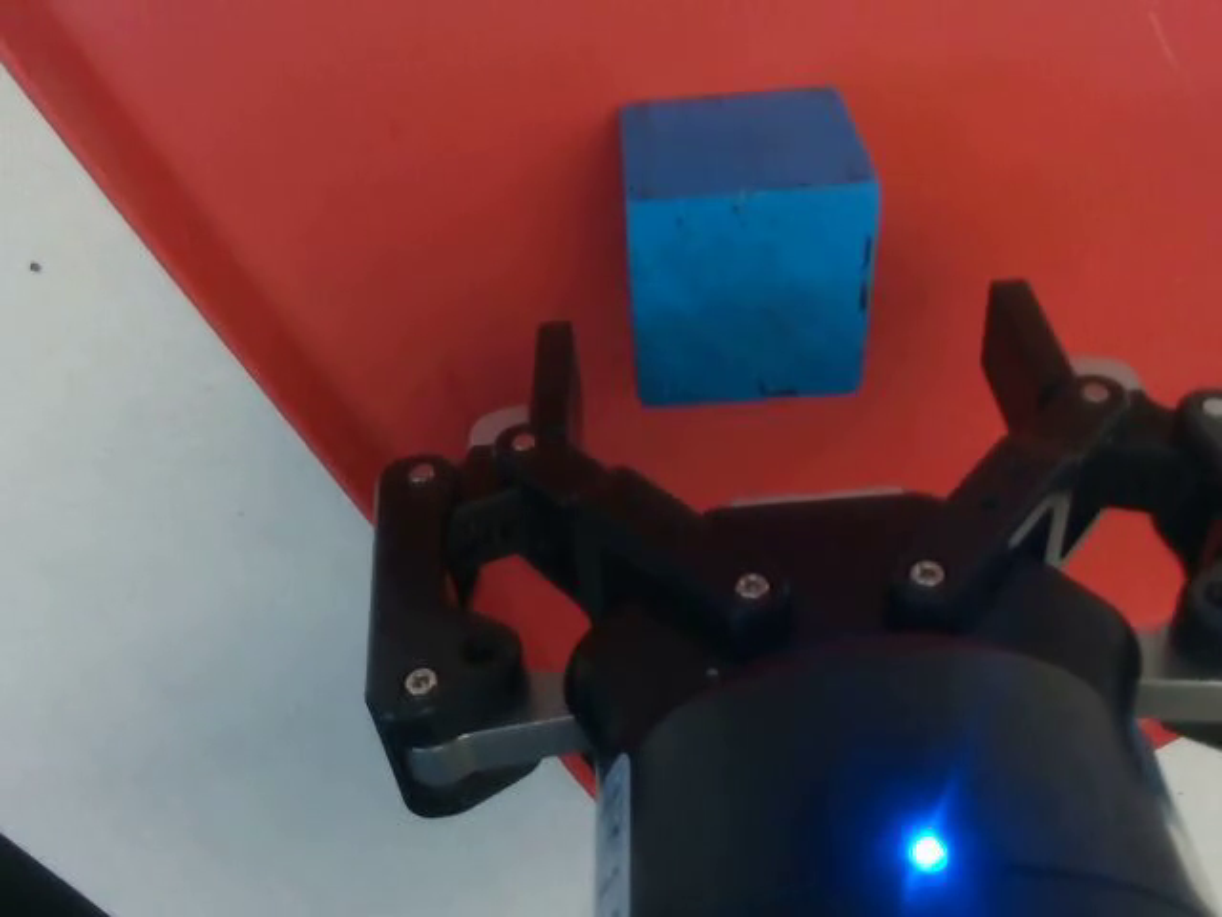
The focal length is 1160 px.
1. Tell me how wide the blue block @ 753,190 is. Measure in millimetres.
Approximately 47 mm.
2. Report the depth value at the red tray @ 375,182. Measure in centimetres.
About 26.9 cm.
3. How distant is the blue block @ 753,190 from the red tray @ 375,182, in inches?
About 3.8 in.
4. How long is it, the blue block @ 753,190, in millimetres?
Probably 67 mm.
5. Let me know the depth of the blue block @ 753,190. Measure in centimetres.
21.7 cm, roughly.
